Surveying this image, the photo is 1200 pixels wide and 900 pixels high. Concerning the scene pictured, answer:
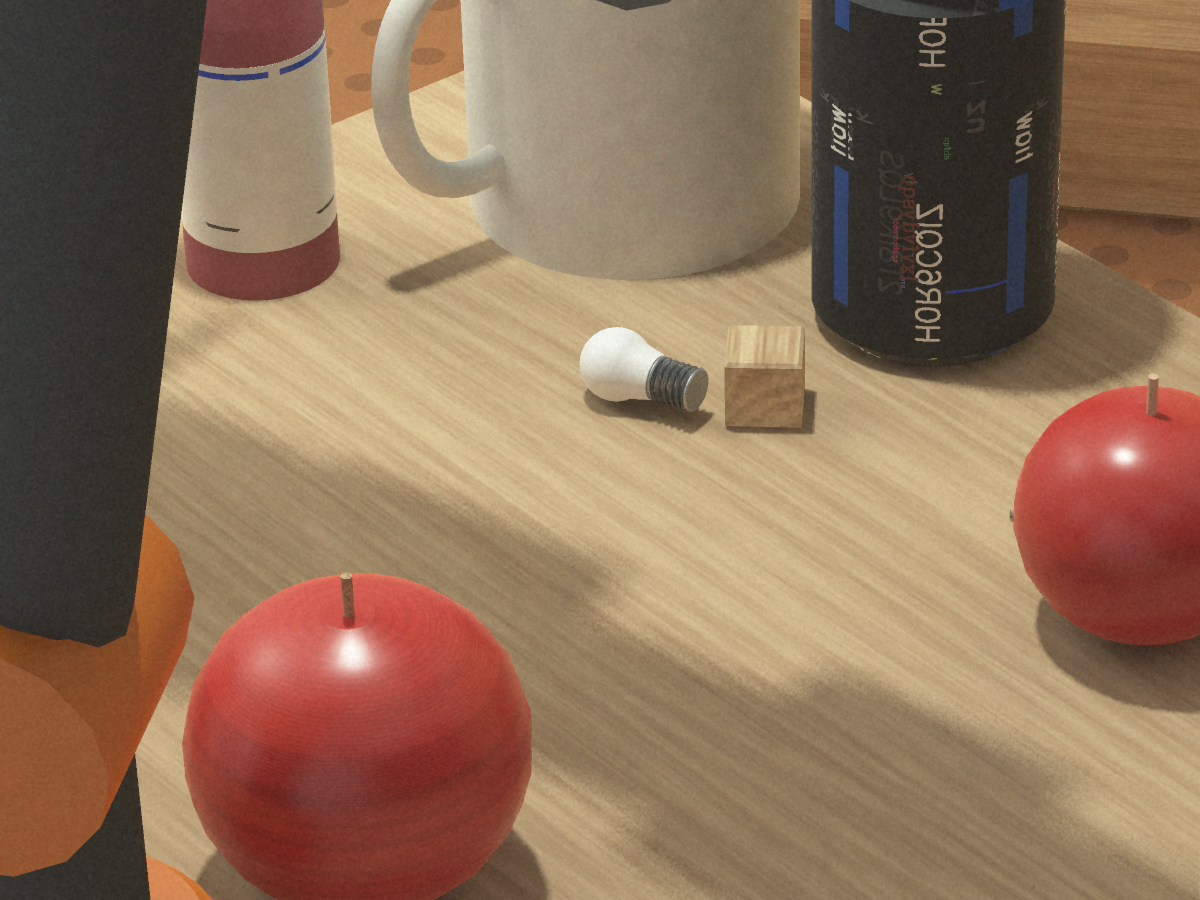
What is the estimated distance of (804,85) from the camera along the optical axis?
2440 mm

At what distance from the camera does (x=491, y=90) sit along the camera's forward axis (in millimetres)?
1203

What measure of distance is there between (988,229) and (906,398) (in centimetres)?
5.0

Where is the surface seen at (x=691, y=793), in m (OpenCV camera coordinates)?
(0.021, 0.079, 1.026)

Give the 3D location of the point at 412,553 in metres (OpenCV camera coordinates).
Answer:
(-0.046, 0.026, 1.109)

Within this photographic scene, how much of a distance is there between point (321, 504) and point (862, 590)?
140mm

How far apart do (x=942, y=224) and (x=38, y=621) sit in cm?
35.3

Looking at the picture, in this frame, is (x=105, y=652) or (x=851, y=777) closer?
(x=105, y=652)

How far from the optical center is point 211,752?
0.96 m

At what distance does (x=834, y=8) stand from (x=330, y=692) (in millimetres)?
263

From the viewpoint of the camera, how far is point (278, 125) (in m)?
1.18

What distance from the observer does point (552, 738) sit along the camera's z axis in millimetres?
1045

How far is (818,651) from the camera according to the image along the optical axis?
1070 mm

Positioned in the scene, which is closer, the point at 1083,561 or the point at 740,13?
the point at 1083,561

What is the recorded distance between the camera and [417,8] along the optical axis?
3.833ft

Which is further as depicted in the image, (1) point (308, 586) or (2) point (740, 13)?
(2) point (740, 13)

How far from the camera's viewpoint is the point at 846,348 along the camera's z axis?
1181mm
